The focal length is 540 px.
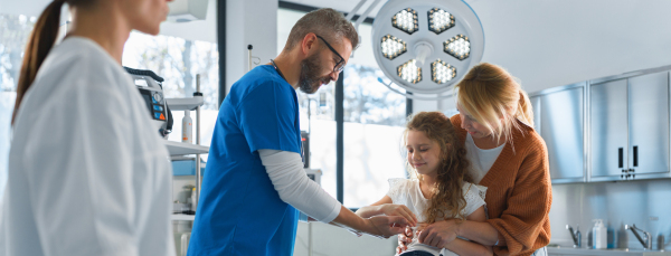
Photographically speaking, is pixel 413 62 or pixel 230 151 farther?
pixel 413 62

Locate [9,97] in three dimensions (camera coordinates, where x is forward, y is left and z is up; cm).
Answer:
(359, 216, 20)

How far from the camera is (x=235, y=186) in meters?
1.37

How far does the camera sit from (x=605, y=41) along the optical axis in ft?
15.1

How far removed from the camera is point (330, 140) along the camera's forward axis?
5812 millimetres

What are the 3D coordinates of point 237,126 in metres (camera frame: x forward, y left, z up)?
(1.40, 0.25, 0.00)

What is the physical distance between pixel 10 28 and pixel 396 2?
3089 mm

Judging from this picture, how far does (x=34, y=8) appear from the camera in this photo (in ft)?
12.9

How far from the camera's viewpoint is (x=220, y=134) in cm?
144

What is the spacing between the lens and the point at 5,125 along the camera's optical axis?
11.4 feet

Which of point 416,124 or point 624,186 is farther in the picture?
point 624,186

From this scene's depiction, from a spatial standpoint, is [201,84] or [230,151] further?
[201,84]

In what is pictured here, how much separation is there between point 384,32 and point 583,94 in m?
3.19

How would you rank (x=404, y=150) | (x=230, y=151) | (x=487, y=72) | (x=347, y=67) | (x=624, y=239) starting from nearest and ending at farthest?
(x=230, y=151) → (x=487, y=72) → (x=404, y=150) → (x=624, y=239) → (x=347, y=67)

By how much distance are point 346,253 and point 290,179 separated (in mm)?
2936

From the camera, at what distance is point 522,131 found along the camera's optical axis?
1668mm

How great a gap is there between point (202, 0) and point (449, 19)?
66.0 inches

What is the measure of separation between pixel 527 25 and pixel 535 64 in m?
0.42

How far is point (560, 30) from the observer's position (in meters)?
4.97

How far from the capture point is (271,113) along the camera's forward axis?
1.34 metres

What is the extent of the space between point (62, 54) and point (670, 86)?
4.25 metres

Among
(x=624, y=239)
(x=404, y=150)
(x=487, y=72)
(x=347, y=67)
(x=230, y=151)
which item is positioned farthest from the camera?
(x=347, y=67)

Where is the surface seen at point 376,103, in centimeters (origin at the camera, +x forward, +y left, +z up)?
(618, -47, 28)
